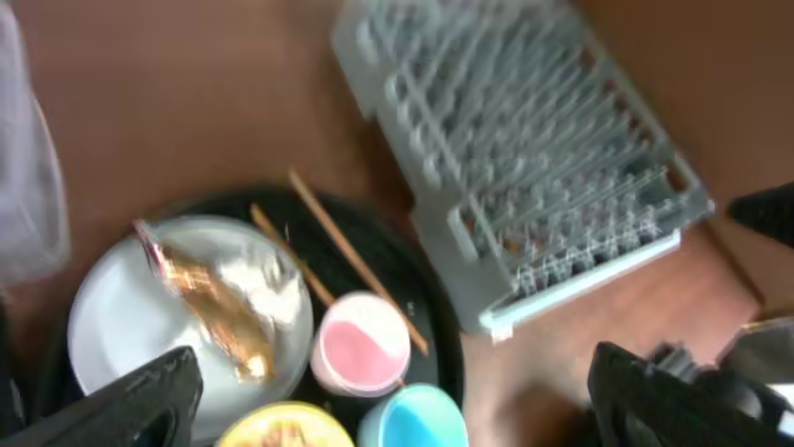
**What lateral correction lines the TCP up with the pink cup at pixel 362,342?
[1] 3.0 cm right
[2] 3.0 cm left**
[2] 3.0 cm left

**Estimate the camera's range to the pink cup at pixel 362,342.
[1] 6.2 cm
[2] 34.7 cm
[3] 11.0 cm
[4] 19.6 cm**
[2] 34.7 cm

**How far forward until the jaws are level with the blue cup at pixel 414,420?
[1] 8.7 cm
[2] 17.0 cm**
[2] 17.0 cm

**Which direction and how far sideways to align the fingertips with the blue cup at pixel 414,420?**
1.5 cm right

